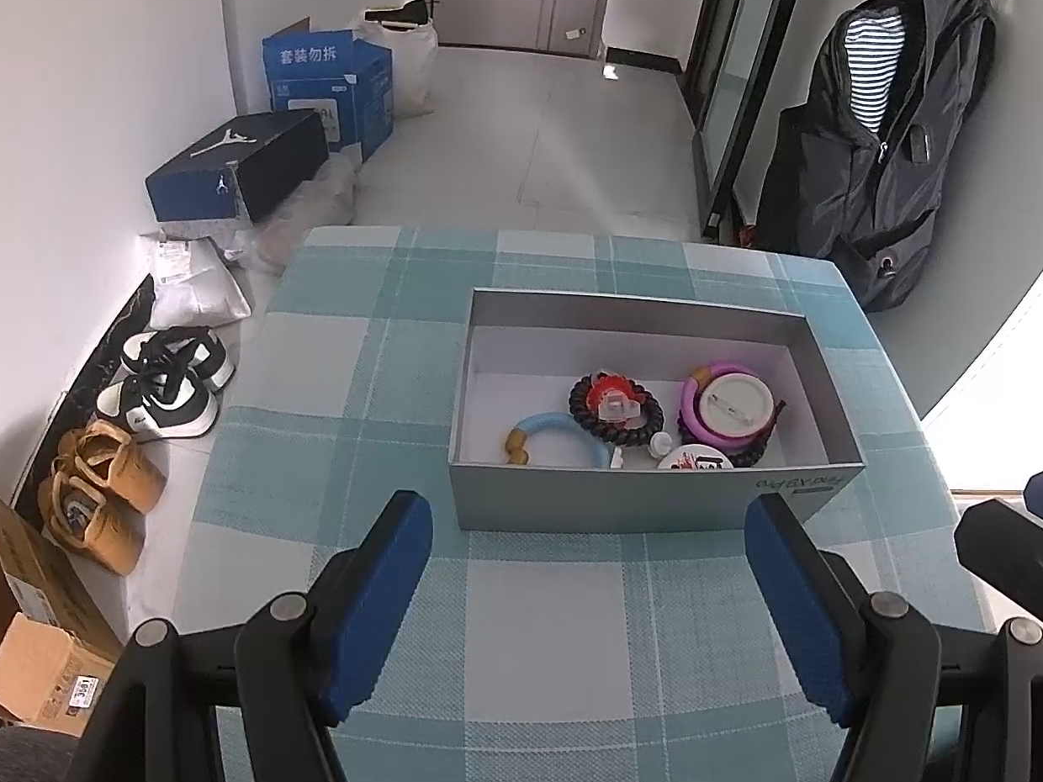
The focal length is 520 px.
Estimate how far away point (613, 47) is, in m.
2.085
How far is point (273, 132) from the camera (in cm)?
82.0
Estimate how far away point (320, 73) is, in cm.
101.0
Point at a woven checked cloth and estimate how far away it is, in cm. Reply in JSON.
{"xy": [579, 700], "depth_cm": 18.7}
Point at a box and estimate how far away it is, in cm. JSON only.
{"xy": [527, 343], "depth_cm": 27.2}
